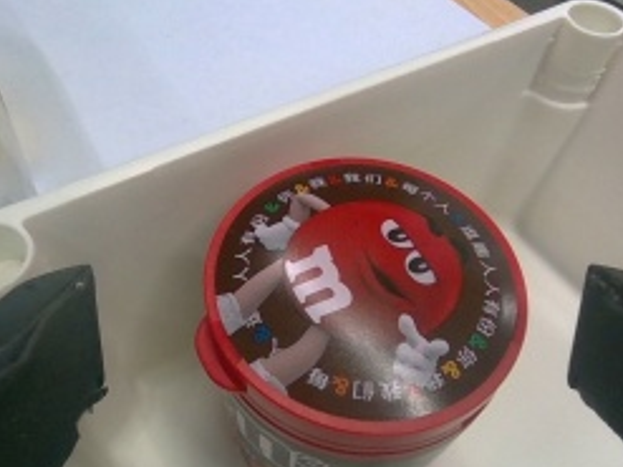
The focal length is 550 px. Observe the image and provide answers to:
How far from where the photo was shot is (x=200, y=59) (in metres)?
0.27

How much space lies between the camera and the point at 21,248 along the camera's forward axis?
0.334ft

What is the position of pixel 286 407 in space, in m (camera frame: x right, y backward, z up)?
(-0.004, -0.093, -0.030)

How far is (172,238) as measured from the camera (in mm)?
132

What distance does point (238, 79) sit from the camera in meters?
0.27

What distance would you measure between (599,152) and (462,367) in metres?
0.12

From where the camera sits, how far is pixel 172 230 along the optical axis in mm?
130

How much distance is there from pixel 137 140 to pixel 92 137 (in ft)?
0.06

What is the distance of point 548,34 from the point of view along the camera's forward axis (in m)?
0.17

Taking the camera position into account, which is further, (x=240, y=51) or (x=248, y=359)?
(x=240, y=51)

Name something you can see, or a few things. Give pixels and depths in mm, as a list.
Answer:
- red candy tub (361,324): 100 mm

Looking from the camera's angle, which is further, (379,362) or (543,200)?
(543,200)

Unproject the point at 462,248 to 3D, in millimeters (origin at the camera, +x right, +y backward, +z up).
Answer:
(31, -113, -3)

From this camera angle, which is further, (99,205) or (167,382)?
(167,382)

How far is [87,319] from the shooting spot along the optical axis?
82mm

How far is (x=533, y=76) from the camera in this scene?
17.6cm

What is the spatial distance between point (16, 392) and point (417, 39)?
279mm

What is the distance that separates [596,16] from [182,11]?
0.684 ft
